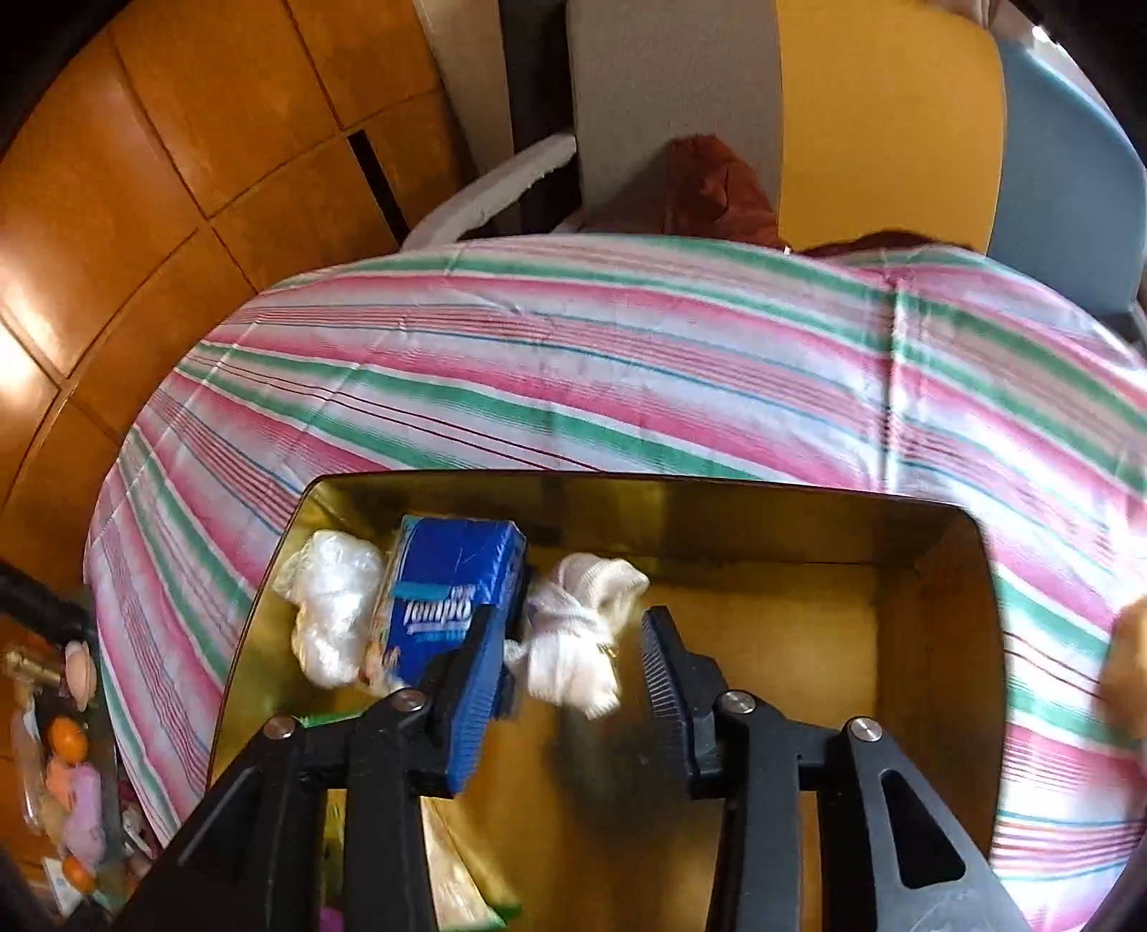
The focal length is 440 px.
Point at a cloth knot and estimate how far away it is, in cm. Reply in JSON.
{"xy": [574, 639], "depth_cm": 13.6}
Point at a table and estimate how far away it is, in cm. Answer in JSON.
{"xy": [574, 373], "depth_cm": 22.6}
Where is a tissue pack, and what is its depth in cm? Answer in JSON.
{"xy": [449, 596], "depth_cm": 14.8}
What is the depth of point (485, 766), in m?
0.139
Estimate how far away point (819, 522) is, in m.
0.130
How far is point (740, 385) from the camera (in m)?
0.203
